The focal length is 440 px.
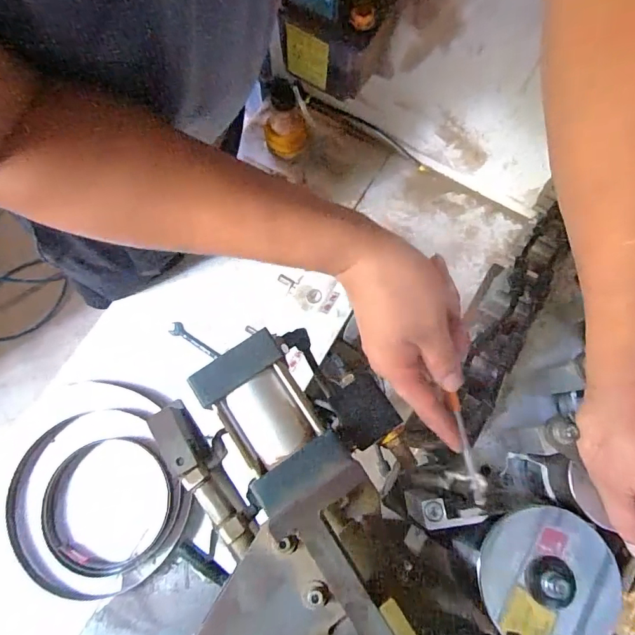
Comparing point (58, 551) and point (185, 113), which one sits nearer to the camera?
point (185, 113)

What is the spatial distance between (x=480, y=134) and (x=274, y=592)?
695mm

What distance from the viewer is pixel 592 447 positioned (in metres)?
0.32

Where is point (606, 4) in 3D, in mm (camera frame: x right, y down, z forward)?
(144, -156, 223)

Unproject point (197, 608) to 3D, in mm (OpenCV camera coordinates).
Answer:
(-188, 454, 689)

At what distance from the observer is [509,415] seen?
42.6 cm

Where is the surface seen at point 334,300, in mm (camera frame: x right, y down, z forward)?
(26, -27, 696)

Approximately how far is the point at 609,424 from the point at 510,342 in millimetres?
143

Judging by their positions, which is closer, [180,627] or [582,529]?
[582,529]

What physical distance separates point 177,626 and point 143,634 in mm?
55

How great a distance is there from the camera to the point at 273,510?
12.41 inches

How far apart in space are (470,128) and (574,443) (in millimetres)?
554

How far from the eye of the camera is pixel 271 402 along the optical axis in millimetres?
347

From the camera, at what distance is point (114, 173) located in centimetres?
26.8

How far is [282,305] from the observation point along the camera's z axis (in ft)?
2.36

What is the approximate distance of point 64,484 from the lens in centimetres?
73.2

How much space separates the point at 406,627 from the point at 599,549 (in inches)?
9.13

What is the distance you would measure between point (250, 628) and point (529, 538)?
33.1 centimetres

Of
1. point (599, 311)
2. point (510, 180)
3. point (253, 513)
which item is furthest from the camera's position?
point (510, 180)

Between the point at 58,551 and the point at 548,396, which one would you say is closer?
the point at 548,396

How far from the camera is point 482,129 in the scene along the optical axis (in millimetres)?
704

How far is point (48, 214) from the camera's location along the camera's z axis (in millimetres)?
250

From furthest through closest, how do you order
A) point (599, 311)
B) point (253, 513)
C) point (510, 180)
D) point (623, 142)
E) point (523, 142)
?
point (510, 180)
point (523, 142)
point (253, 513)
point (599, 311)
point (623, 142)
